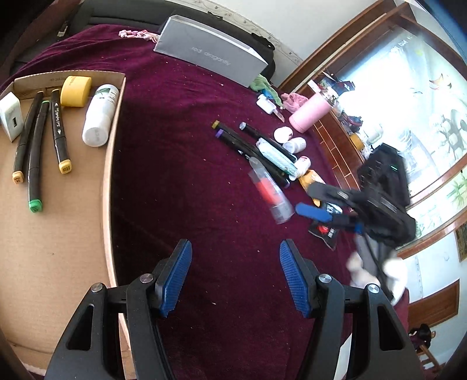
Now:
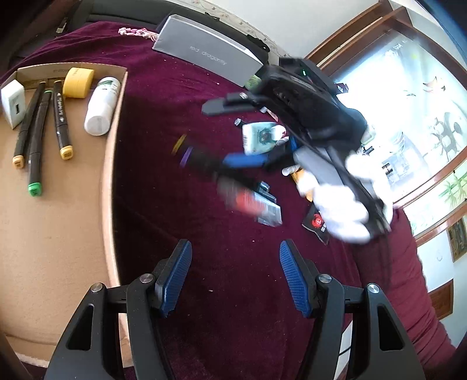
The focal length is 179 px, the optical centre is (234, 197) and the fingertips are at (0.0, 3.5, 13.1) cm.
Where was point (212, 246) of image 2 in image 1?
[215, 258]
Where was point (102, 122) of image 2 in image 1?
[99, 134]
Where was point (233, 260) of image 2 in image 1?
[236, 271]
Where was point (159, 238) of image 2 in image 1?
[161, 251]
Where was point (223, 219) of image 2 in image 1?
[226, 229]
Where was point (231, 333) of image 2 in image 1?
[233, 343]
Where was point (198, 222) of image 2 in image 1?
[200, 233]
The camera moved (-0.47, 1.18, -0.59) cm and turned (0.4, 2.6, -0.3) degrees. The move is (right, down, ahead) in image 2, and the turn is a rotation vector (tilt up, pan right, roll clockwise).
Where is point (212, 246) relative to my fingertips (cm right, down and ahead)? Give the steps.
Match in image 1: (215, 258)
Lens distortion: small
Corrected for the turn = (215, 258) rotated by (-0.4, -2.6, 0.3) degrees = (206, 260)
Disparity in y = 260 - 246 = 14 px
Pixels from centre = 260 - 197 = 63 px
Depth = (focal length · move down - pixels from centre · move ahead) / disparity = (179 · 1.18 - 63 · (-0.59)) / 14 = (211.22 - (-37.17)) / 14 = 248.39 / 14 = 17.7 cm
Right of the camera ≈ -2.2 cm
Down from the camera ≈ 5.0 cm
From the fingertips = (right, down, depth) - fingertips = (-2.2, 5.0, 17.7) - (0.0, 3.5, 13.1) = (-2.2, 1.5, 4.6) cm
Between the fingers? no
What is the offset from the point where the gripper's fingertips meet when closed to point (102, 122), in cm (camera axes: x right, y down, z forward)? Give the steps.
Match in image 1: (99, 134)
Lens distortion: too large to triangulate
Depth by eye ≈ 12.7 cm
Right of the camera ≈ -12.9 cm
Down from the camera ≈ -7.3 cm
From the fingertips = (right, down, depth) - fingertips = (-12.9, -7.3, 12.7) - (0.0, 3.5, 13.1) = (-12.9, -10.8, -0.4) cm
Between the fingers? no
